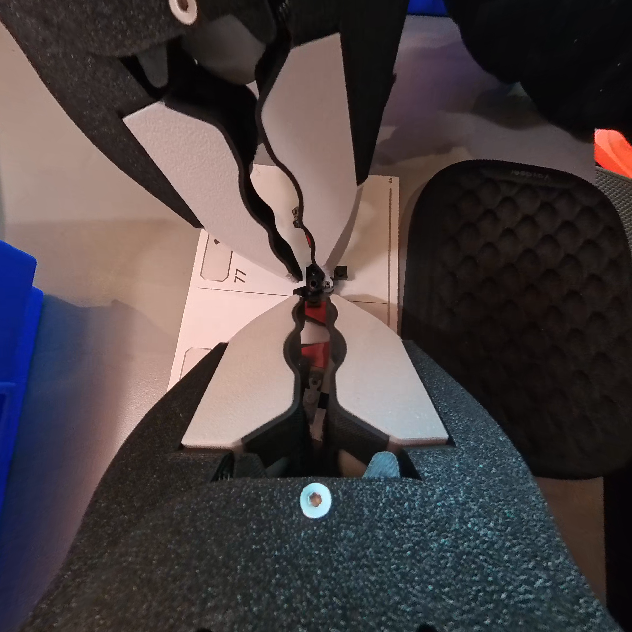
Depth of the spot at pixel (279,40) from the viewer in cm? Tell me briefly. Answer: About 7.3 cm from the camera.
Depth of the spot at pixel (237,344) from the viewer in cm? Tell me briefly. Answer: About 9.4 cm from the camera.
Depth of the spot at pixel (35,86) from the viewer in cm? Tell me briefly. Answer: About 19.5 cm from the camera.
Depth of the spot at pixel (365,35) from the viewer in cm? Tell me briefly. Answer: About 6.6 cm from the camera.
Depth of the spot at pixel (249,241) from the viewer in cm? Tell me briefly. Answer: About 11.3 cm from the camera.
Depth of the spot at pixel (125,447) from the viewer in cm? Tell me briefly. Answer: About 6.3 cm from the camera.
